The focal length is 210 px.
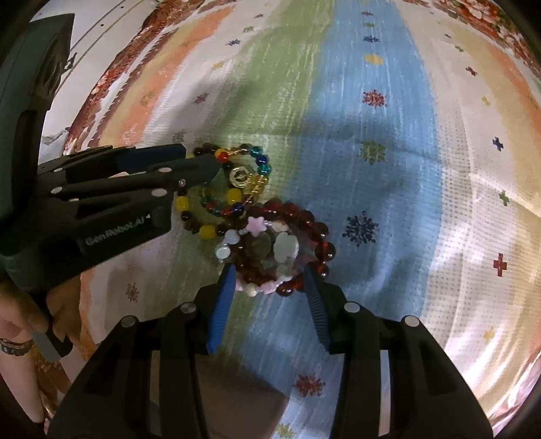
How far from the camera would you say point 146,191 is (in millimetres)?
76

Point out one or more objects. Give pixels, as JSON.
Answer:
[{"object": "pale floor", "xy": [88, 34]}]

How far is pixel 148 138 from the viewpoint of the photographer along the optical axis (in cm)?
22.1

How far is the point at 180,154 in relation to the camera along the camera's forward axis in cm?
15.5

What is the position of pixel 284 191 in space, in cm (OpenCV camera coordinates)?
(1.0, -2.0, 15.2)

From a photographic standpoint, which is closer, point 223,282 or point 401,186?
point 223,282

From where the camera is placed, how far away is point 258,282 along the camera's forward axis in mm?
139

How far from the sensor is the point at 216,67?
21.6 centimetres

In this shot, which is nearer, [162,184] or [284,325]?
[162,184]

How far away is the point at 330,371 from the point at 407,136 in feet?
0.607

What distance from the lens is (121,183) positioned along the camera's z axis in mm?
77

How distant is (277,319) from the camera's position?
13.4 cm

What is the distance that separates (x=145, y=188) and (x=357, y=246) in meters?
0.128

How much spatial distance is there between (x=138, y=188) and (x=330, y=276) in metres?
0.123

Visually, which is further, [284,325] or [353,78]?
[353,78]

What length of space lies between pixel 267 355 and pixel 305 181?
132 mm

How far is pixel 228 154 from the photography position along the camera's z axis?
0.547 feet

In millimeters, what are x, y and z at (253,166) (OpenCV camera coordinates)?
(-14, -42, 165)
